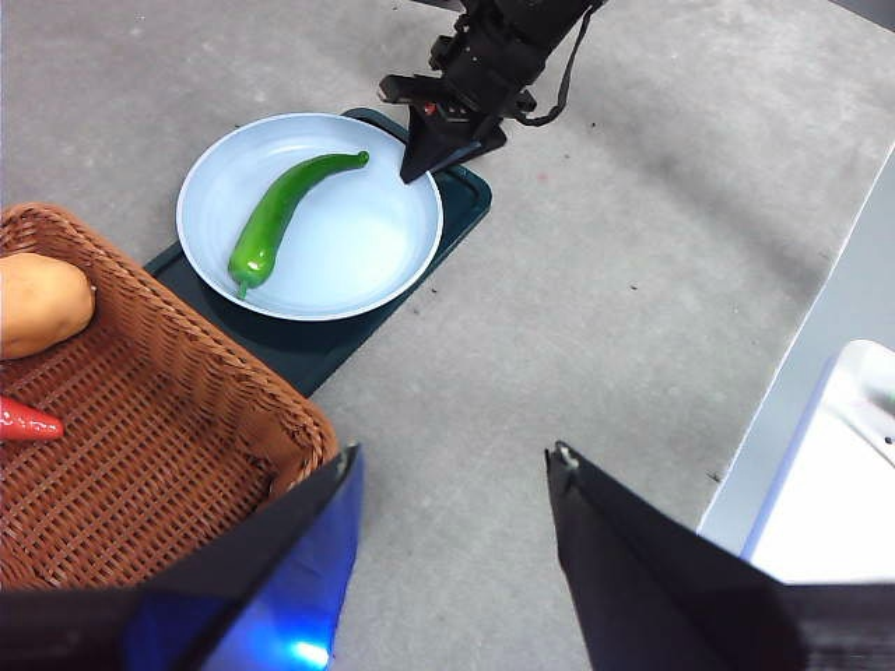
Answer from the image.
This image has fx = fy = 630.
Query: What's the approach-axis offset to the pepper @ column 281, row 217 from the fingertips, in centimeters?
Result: Still 38.3 cm.
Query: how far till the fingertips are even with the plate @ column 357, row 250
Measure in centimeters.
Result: Roughly 38.7 cm.
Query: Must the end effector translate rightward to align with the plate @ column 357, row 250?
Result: no
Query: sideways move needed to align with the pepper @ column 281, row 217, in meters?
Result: Should be 0.138 m to the left.
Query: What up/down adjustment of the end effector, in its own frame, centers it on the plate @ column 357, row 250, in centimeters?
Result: Shift 4.2 cm down.
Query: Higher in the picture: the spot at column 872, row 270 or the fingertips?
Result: In the picture, the spot at column 872, row 270 appears higher than the fingertips.
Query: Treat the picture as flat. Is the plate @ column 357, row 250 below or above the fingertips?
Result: The plate @ column 357, row 250 appears above the fingertips in the picture.
